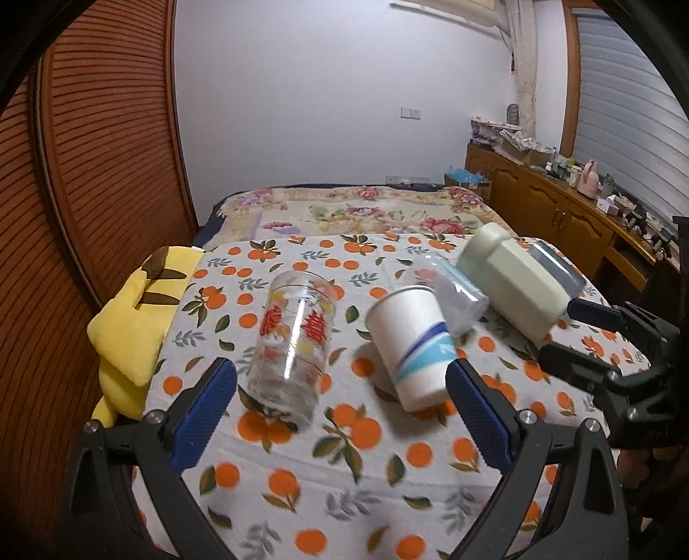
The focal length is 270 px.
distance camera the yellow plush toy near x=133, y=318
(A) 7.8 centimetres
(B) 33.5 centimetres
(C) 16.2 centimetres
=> B
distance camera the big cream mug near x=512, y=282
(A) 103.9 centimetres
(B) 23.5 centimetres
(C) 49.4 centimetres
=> B
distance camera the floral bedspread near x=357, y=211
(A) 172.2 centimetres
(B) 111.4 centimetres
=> B
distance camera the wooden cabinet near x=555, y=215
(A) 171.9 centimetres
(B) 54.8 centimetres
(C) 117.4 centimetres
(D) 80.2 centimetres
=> C
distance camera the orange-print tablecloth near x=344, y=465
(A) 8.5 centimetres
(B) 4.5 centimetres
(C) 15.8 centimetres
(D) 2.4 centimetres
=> C
